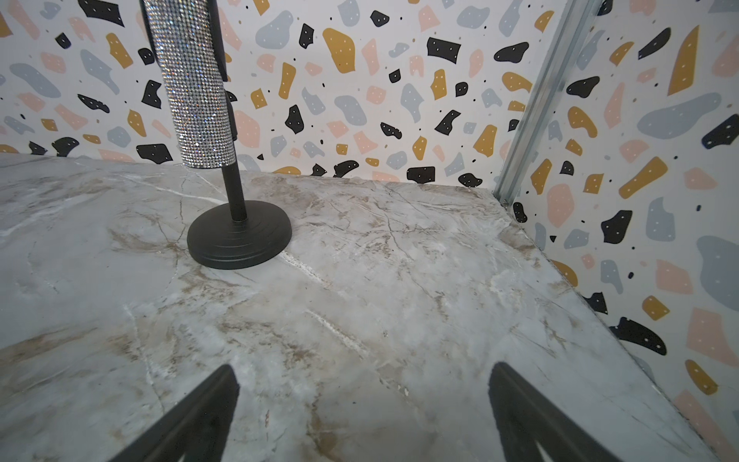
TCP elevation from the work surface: 10.6 cm.
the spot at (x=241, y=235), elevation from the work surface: 1.9 cm.
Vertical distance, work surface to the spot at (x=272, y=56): 16.4 cm.
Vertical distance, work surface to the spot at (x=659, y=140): 14.3 cm.
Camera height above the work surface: 20.1 cm.
